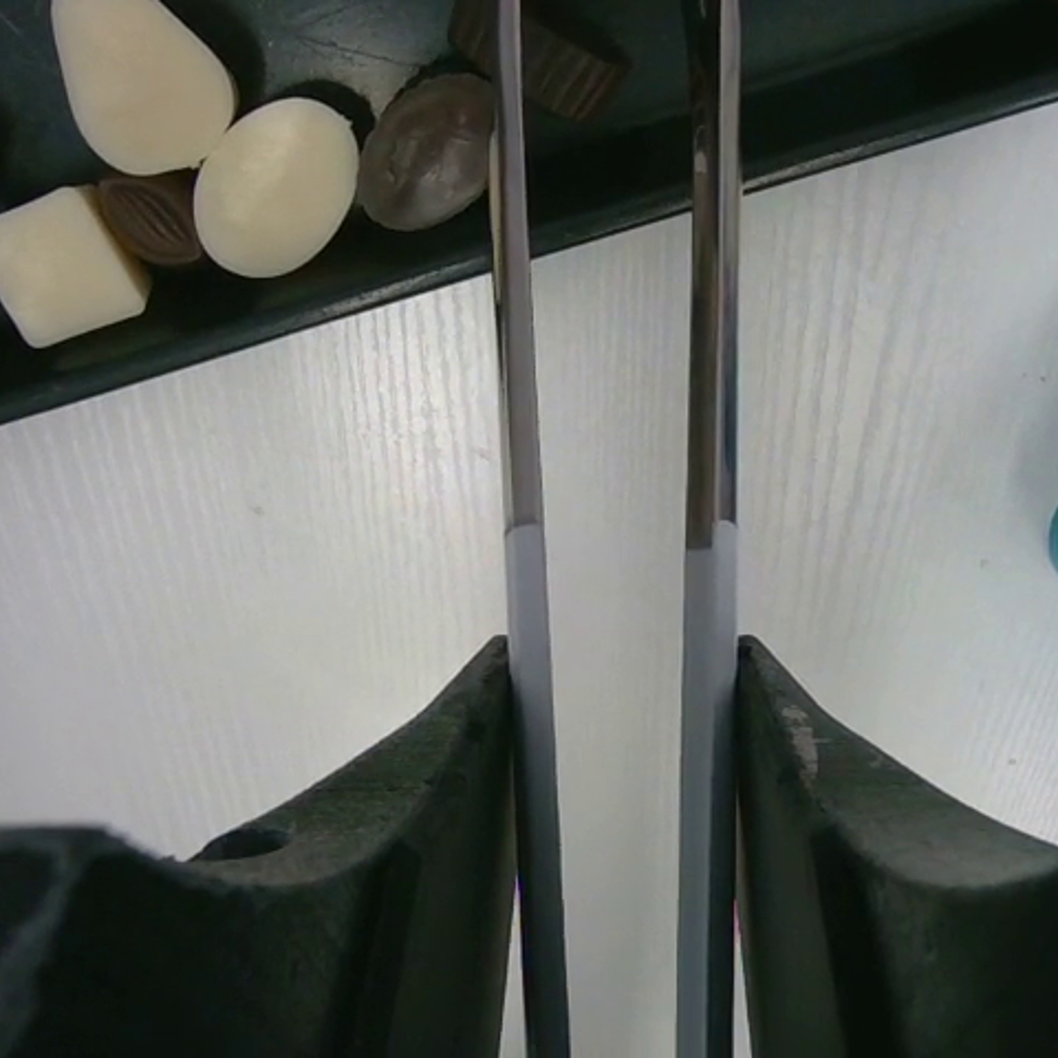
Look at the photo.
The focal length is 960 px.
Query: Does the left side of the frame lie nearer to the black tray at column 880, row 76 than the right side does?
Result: no
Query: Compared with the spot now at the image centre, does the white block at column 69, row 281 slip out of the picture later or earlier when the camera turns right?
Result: earlier
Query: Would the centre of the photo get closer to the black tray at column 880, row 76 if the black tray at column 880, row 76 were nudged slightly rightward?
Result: no
